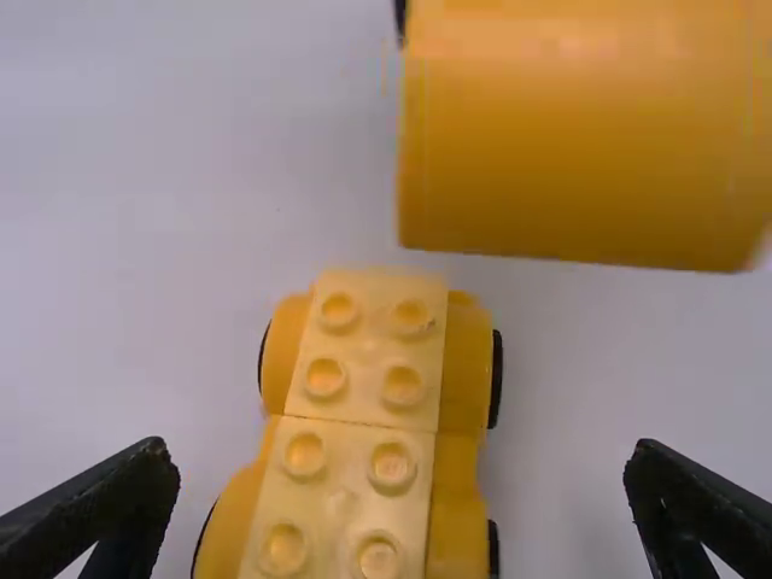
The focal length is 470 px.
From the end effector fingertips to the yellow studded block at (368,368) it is 2.0 centimeters.
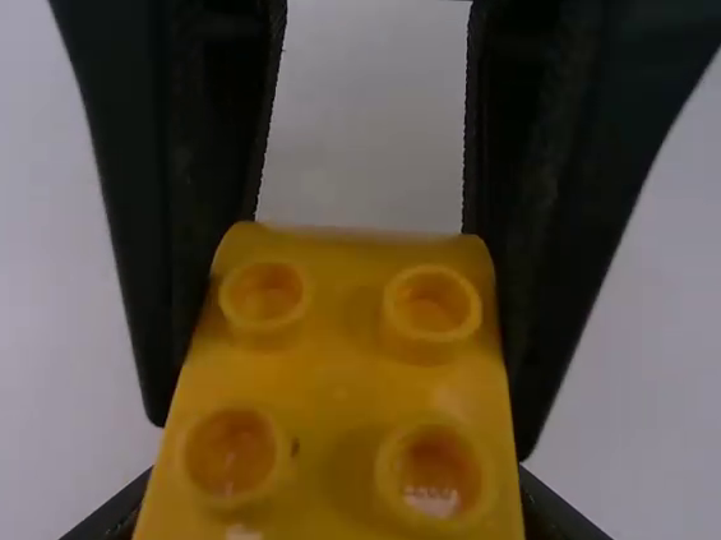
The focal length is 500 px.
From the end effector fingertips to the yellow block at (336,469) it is 5.0 centimeters.
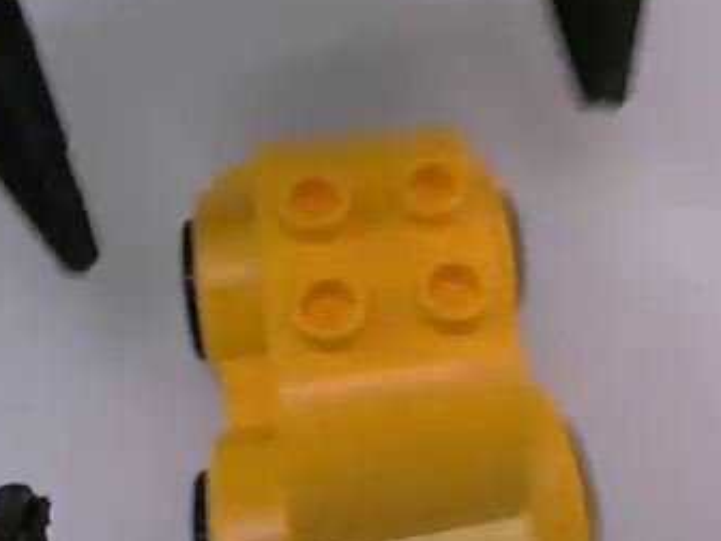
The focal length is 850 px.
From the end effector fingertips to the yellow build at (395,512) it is 1.7 centimeters.
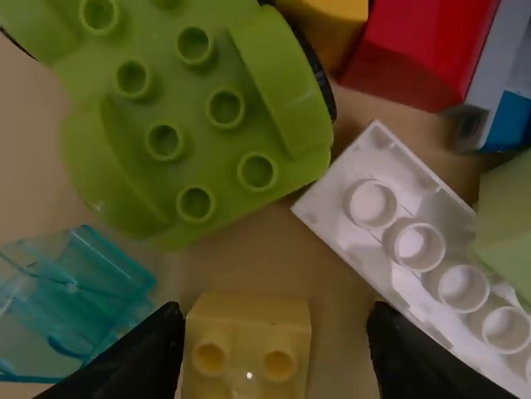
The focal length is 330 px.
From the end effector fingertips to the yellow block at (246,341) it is 1.4 centimeters.
